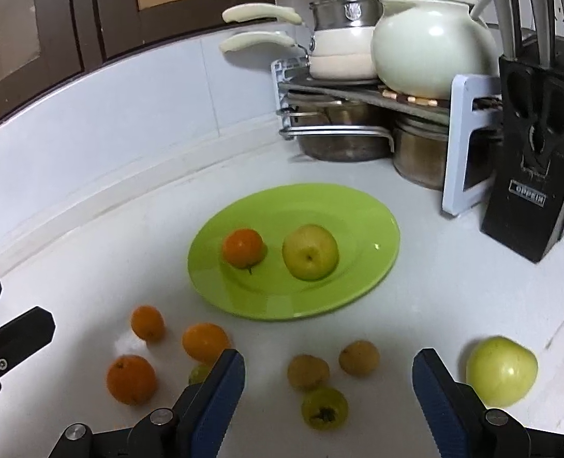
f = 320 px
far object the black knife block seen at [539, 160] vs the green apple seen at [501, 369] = the black knife block
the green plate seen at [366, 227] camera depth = 33.5 cm
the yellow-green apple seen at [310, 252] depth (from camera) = 27.1 cm
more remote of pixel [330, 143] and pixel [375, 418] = pixel [330, 143]
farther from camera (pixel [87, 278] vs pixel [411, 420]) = pixel [87, 278]
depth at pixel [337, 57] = 42.7 cm
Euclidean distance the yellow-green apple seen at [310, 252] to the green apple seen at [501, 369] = 17.7 cm
